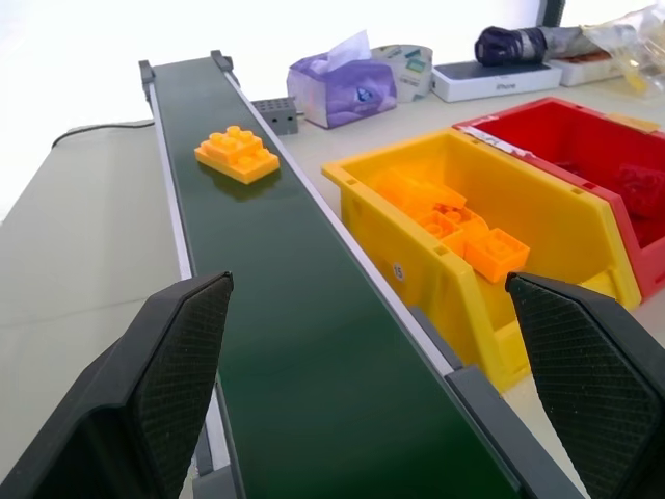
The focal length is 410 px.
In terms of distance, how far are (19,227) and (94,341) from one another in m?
0.206

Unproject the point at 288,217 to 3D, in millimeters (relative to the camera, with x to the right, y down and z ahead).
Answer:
(-27, -20, 244)

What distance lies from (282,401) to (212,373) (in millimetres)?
63

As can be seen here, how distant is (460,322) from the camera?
20.1 centimetres

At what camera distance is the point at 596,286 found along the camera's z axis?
0.227m

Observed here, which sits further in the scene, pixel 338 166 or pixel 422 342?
pixel 338 166

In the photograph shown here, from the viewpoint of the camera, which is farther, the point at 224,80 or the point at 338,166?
the point at 224,80

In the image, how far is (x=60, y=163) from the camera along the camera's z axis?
503 millimetres

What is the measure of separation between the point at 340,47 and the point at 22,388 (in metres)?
0.496

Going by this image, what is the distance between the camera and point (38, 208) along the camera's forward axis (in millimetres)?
419

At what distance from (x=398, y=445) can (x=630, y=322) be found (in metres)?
0.086

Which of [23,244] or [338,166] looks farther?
[23,244]

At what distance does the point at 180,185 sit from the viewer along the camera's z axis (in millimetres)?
282

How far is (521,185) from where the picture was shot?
28.0 cm

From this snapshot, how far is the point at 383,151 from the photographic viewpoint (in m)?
0.308

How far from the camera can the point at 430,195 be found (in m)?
0.308

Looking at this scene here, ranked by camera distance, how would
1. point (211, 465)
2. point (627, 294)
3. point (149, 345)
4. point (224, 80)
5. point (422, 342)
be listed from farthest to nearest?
point (224, 80) > point (627, 294) > point (422, 342) > point (211, 465) > point (149, 345)

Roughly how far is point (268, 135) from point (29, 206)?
27.8cm

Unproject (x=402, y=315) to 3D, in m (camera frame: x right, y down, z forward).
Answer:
(0.030, 0.027, 0.178)

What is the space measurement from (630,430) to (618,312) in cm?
2.1

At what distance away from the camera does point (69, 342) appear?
0.899ft

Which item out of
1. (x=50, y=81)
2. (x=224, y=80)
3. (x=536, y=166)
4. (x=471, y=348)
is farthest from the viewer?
(x=50, y=81)

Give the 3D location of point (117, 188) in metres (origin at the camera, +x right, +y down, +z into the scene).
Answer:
(-0.231, -0.068, 0.439)
